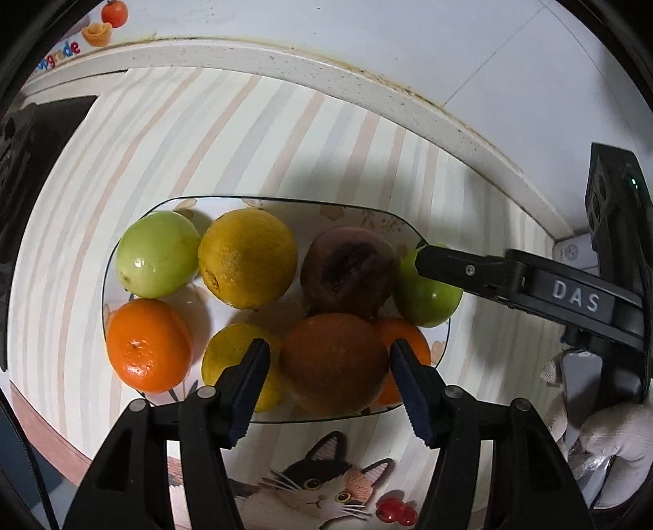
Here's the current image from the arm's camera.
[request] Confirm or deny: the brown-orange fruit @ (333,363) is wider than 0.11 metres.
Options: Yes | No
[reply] No
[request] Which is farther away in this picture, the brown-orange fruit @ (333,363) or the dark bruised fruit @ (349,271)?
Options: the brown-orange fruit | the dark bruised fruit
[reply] the dark bruised fruit
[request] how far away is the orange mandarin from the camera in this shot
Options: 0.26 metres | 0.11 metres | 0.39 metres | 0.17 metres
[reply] 0.11 metres
